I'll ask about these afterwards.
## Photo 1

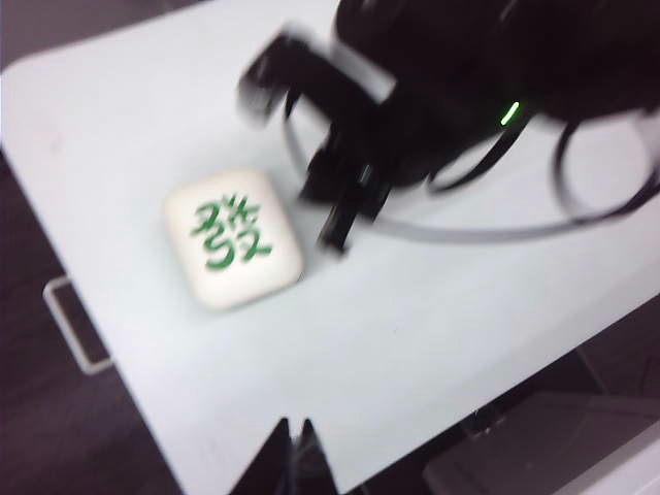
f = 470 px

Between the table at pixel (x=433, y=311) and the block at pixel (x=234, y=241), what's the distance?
18.5 cm
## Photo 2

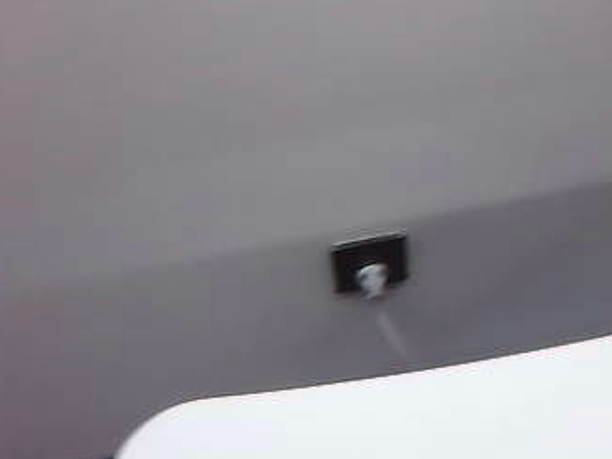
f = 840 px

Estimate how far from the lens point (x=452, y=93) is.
78.3 cm
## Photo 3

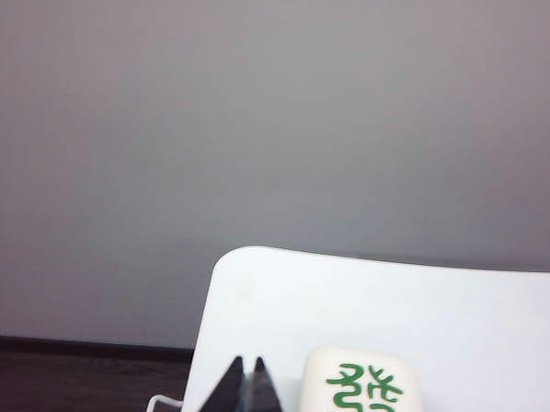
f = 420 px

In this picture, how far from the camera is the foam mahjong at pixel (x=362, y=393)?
27.6 cm
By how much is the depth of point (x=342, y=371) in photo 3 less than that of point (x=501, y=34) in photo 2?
44.7 cm
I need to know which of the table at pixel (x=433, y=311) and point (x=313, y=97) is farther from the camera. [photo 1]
the table at pixel (x=433, y=311)
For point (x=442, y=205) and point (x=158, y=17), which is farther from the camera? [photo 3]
point (x=442, y=205)
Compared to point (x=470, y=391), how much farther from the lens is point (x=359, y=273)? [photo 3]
12.3 cm
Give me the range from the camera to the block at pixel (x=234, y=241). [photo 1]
33.4 cm
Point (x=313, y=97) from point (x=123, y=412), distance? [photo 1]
94.9 cm
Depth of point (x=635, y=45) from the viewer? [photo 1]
17.1 cm
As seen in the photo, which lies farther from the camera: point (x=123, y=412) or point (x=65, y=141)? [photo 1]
point (x=123, y=412)
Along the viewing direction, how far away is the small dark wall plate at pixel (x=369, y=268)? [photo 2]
94.3 cm
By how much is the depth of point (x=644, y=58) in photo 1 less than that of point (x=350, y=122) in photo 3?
57.2 cm
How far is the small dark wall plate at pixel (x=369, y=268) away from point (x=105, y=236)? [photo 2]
28.1 cm
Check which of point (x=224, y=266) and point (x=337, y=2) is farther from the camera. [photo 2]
point (x=224, y=266)
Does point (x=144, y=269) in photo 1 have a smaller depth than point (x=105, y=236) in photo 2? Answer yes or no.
yes
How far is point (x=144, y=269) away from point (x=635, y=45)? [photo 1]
36.4 cm
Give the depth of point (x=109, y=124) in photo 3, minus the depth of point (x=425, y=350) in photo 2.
-32.4 cm
